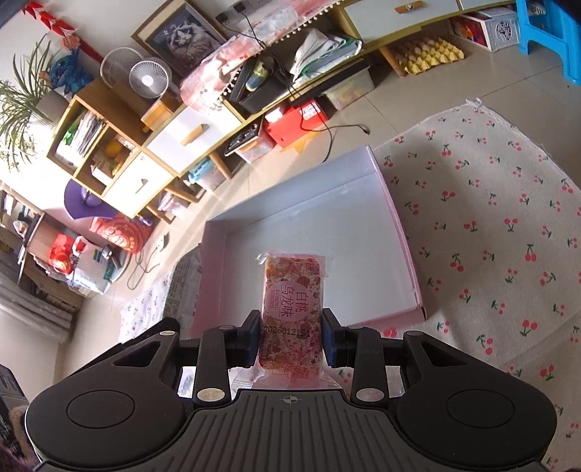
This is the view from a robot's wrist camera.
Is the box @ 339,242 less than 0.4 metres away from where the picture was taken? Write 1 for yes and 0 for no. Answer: 1
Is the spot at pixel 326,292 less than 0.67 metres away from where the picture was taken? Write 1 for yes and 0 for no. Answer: 1
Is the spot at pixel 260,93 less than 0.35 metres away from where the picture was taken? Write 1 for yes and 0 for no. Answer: 0
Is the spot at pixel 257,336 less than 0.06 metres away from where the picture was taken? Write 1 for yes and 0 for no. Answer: 0
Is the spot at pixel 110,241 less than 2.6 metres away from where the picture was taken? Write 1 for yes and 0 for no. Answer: 1
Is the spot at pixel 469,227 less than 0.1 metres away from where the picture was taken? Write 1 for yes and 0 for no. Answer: 0
